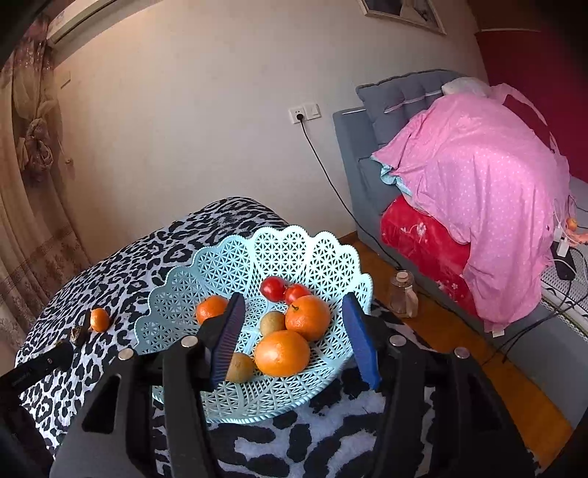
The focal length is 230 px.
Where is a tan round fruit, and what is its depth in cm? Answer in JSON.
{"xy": [274, 321], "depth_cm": 18.4}
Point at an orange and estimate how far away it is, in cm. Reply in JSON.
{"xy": [282, 354], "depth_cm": 14.4}
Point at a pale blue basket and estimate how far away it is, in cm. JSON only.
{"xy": [237, 264], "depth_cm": 27.0}
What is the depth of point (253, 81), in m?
0.976
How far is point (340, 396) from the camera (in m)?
0.131
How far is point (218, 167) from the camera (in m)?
1.098
